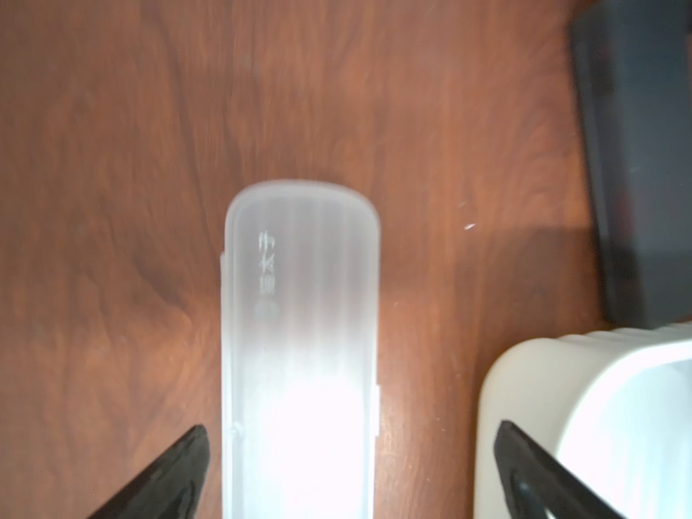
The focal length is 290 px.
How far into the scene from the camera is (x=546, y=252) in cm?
18.9

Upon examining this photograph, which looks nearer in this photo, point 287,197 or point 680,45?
point 287,197

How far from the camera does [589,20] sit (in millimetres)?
175

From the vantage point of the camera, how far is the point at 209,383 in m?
0.15

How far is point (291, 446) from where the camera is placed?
156mm

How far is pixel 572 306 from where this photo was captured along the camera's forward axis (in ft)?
0.64

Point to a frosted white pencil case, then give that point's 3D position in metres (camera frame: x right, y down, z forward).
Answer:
(301,315), at (-0.024, 0.028, 0.157)

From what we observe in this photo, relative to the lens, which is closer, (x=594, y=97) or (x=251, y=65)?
(x=251, y=65)

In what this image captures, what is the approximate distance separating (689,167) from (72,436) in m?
0.38

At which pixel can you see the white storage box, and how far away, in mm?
(530,368), 151 mm

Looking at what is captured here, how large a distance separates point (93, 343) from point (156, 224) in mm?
59

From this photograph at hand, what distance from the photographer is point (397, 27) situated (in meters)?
0.17

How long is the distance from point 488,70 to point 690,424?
27.2 cm

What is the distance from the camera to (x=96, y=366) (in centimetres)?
13.8

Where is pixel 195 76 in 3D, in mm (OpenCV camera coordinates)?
(-72, -83, 145)

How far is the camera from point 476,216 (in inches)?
7.02

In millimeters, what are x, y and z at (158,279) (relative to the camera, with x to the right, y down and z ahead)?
(-90, 9, 143)

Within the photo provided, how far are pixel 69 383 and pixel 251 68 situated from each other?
0.16 metres

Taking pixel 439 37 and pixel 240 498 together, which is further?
pixel 439 37
